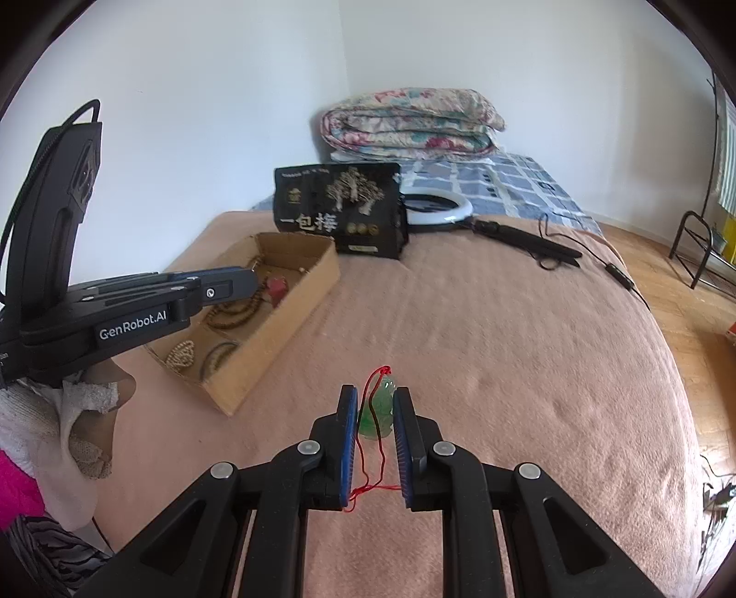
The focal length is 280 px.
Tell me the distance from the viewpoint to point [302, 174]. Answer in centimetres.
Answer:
42.7
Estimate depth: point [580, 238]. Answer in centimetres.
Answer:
46.3
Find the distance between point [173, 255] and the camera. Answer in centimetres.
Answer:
55.1
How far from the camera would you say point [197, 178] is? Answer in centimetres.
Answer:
56.0
